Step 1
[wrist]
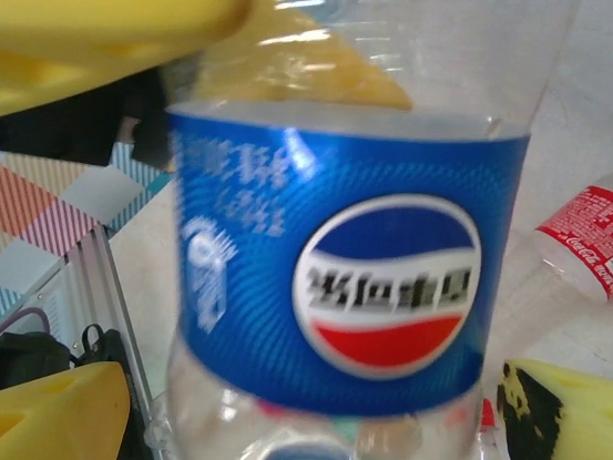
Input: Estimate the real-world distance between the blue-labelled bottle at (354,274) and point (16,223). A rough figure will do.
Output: Approx. 695 mm
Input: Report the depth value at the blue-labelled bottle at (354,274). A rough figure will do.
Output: Approx. 58 mm
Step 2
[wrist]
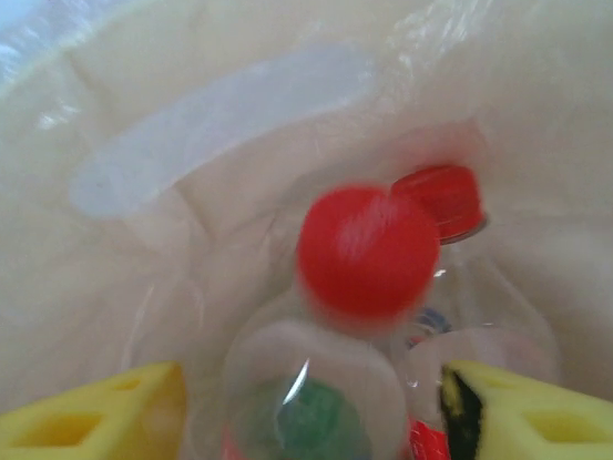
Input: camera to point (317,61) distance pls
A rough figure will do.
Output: Approx. 108 mm
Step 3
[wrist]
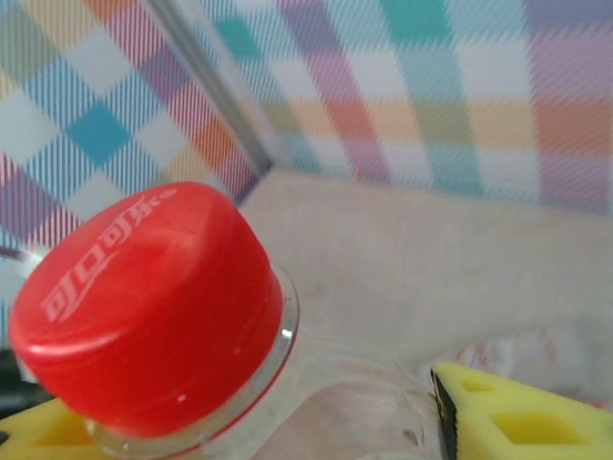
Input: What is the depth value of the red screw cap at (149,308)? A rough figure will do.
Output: Approx. 54 mm
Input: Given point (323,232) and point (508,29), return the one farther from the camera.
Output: Point (323,232)
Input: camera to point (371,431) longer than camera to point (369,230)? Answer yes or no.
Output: No
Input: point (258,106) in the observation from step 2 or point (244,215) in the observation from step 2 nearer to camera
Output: Point (258,106) in the observation from step 2
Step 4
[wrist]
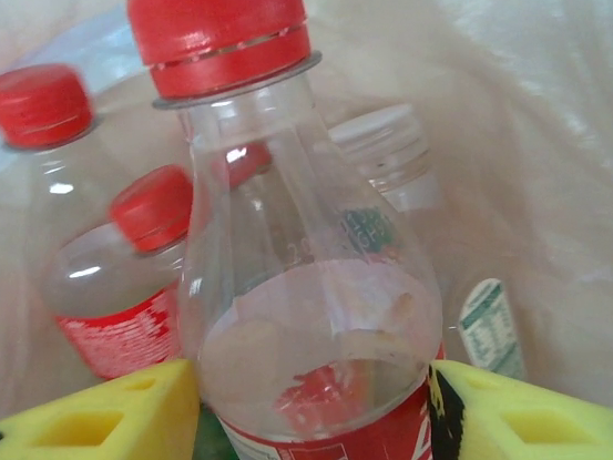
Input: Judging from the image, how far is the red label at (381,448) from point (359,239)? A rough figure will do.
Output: Approx. 41 mm
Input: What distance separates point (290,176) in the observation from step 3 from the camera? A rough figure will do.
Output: Approx. 946 mm
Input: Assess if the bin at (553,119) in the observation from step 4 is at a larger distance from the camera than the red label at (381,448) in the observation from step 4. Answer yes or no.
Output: Yes
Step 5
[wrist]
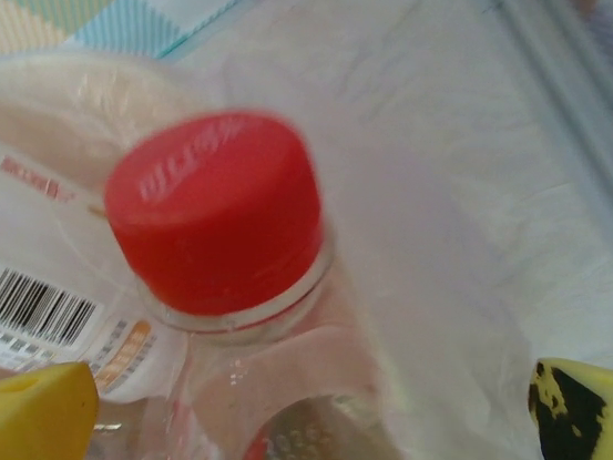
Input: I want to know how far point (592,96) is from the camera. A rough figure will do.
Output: Approx. 329 mm
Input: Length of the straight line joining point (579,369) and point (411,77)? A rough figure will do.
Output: Approx. 344 mm
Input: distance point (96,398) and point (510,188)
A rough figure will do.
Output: Approx. 329 mm
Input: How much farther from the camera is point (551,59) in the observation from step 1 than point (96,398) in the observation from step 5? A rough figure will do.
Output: 309 mm
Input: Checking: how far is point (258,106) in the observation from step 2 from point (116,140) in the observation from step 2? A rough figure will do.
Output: Approx. 37 mm
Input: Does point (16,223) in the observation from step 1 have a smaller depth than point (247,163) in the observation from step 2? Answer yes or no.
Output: No
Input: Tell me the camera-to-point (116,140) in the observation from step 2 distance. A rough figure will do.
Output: Approx. 105 mm
